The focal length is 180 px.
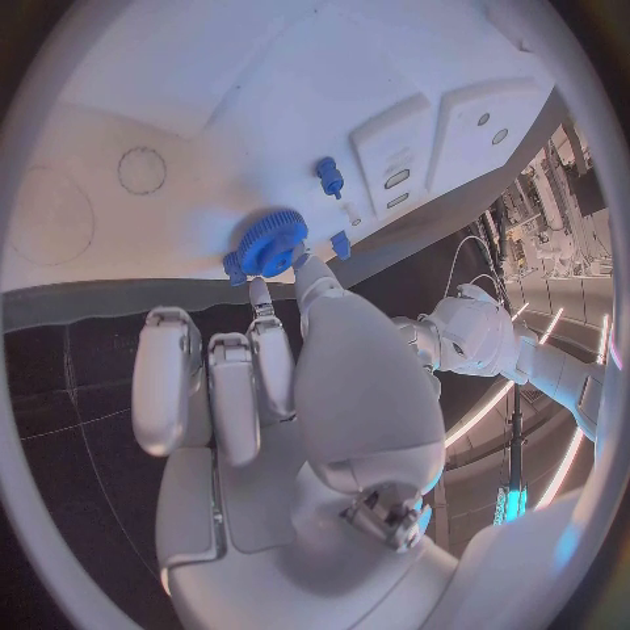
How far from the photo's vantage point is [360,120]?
7.3 cm

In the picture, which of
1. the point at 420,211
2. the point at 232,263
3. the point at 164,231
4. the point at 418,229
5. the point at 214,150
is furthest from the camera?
the point at 418,229

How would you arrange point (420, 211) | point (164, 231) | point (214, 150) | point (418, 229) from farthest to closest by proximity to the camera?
point (418, 229)
point (420, 211)
point (164, 231)
point (214, 150)

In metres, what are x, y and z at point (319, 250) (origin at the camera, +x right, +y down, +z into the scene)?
(0.014, -0.068, 0.227)

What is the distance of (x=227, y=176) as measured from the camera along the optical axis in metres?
0.078

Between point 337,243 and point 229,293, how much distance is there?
0.532 ft

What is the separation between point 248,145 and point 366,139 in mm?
66

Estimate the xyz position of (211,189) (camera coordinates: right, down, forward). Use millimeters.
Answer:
(-54, -55, 80)

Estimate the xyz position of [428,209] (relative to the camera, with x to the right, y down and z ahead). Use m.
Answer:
(0.186, -0.131, 0.220)

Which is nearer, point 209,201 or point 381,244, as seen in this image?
point 209,201

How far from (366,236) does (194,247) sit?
0.734 ft

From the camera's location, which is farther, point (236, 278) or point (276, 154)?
point (236, 278)

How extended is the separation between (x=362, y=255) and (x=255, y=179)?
28.7 cm

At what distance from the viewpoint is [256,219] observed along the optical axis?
0.123 meters

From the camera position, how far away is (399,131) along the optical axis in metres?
0.077

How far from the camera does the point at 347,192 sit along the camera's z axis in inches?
5.25

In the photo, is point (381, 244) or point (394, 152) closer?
point (394, 152)

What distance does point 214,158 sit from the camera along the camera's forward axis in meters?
0.065

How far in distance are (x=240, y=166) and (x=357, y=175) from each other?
0.087 metres

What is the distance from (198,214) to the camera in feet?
0.297

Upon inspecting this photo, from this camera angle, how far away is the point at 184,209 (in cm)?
8.1

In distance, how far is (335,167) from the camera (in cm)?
10.0

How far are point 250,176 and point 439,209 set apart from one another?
0.300 m
